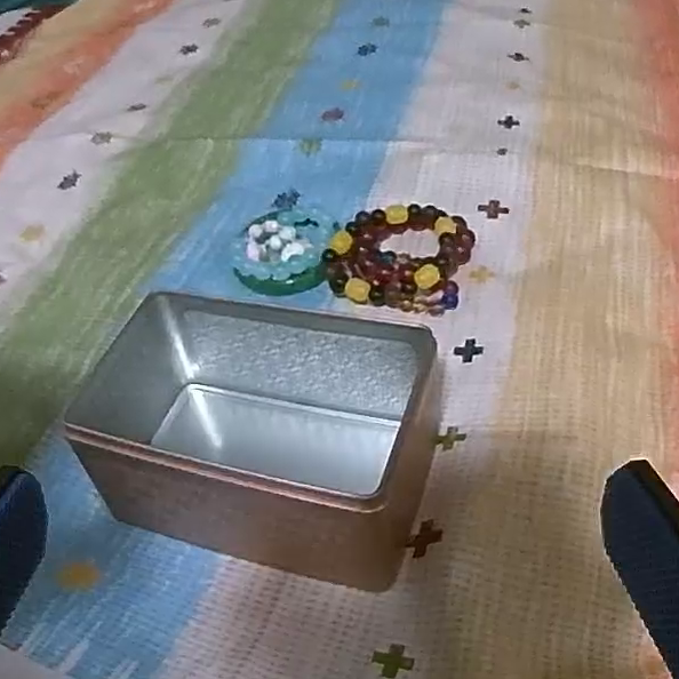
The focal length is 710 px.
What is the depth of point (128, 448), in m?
0.27
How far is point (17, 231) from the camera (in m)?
0.50
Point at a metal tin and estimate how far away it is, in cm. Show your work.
Pixel: (264, 433)
Edges: (221, 551), (279, 306)
Span in pixels = sqrt((279 - 221)^2 + (551 - 306)^2) = 252 px
Actual span: about 11.4 cm
Depth = focal length * actual span / span in pixels = 710 * 11.4 / 252 = 32.1 cm
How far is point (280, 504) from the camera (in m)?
0.25
